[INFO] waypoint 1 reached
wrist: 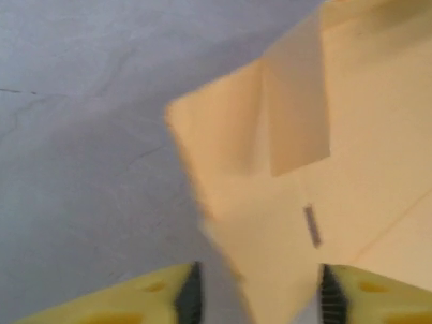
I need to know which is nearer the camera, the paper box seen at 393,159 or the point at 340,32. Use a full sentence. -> Weighing the paper box seen at 393,159 against the point at 340,32 for camera distance, the nearer is the point at 340,32.
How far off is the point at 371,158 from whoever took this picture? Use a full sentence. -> Along the camera's viewing axis, the point at 371,158 is 7.7 in out.
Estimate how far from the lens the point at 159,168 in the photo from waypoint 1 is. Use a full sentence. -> The point at 159,168 in the photo from waypoint 1 has a depth from the camera of 8.2 in.
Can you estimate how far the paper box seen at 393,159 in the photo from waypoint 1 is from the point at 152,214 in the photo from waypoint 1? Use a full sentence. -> The actual distance between the point at 152,214 in the photo from waypoint 1 and the paper box seen at 393,159 in the photo from waypoint 1 is close to 4.7 in.
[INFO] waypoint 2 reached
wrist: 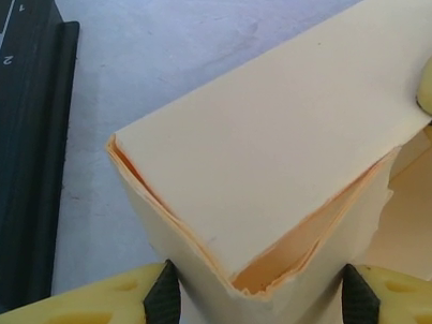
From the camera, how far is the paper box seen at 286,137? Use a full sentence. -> The camera sees the paper box seen at 286,137 at a depth of 3.1 in.
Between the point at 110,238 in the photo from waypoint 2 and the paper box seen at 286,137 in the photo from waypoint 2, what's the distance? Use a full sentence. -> The real-world distance between the point at 110,238 in the photo from waypoint 2 and the paper box seen at 286,137 in the photo from waypoint 2 is approximately 4.8 in.
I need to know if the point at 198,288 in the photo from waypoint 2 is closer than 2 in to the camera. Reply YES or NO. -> NO.
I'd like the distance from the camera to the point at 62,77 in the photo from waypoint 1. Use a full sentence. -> The distance from the camera to the point at 62,77 in the photo from waypoint 1 is 9.1 in.
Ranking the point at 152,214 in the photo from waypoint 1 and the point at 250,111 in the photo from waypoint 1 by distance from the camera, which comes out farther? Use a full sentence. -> Ranking the point at 152,214 in the photo from waypoint 1 and the point at 250,111 in the photo from waypoint 1 by depth, the farther comes out as the point at 152,214 in the photo from waypoint 1.
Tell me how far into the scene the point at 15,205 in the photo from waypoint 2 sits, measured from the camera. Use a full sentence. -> The image puts the point at 15,205 in the photo from waypoint 2 at a depth of 5.9 in.
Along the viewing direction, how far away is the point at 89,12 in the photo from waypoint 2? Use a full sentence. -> The z-distance from the camera to the point at 89,12 in the photo from waypoint 2 is 10.9 in.
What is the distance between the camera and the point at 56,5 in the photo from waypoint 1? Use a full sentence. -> Seen from the camera, the point at 56,5 in the photo from waypoint 1 lies at a depth of 10.2 in.
